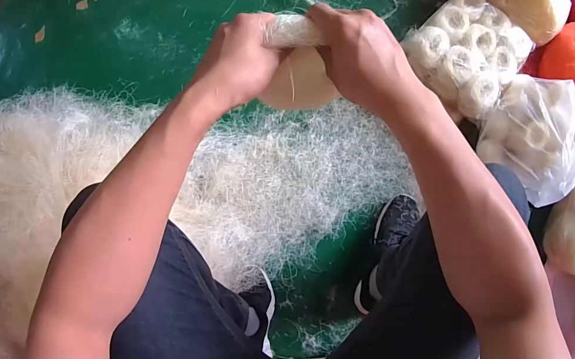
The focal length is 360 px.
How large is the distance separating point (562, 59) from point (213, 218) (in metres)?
1.026

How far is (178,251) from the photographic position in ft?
1.272

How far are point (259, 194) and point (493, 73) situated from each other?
631 millimetres

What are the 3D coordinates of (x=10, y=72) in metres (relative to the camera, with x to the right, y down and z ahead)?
(-0.961, -0.329, 0.946)

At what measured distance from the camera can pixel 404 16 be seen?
951 mm

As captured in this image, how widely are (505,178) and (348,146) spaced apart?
1.739 feet

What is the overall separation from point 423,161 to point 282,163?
57.4cm

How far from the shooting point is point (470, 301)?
1.011ft

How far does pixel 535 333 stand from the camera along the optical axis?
0.771ft

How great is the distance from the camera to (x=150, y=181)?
0.932 feet

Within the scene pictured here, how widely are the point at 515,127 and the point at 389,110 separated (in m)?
0.619

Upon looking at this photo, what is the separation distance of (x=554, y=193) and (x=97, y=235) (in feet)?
2.759

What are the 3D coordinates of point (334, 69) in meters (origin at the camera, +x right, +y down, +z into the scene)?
(0.044, -0.101, 0.324)

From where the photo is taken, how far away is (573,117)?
0.619 metres

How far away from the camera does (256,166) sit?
862mm

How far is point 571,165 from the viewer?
0.625 meters

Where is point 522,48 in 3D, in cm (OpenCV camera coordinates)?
(61.4, -30.9, 74.5)

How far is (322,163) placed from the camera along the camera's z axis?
856mm
